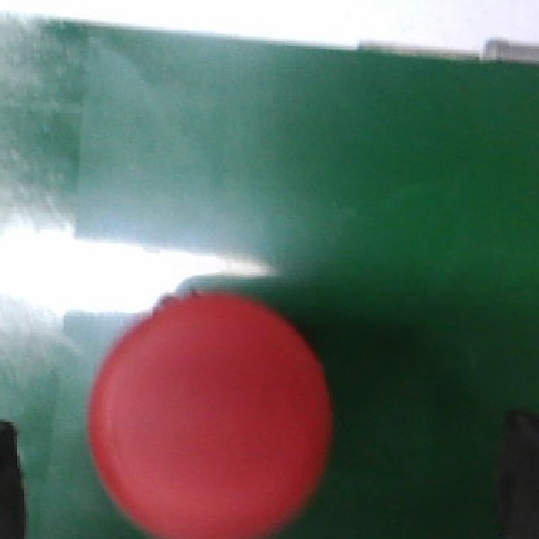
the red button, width about 1.8 in
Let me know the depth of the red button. about 5.0 in
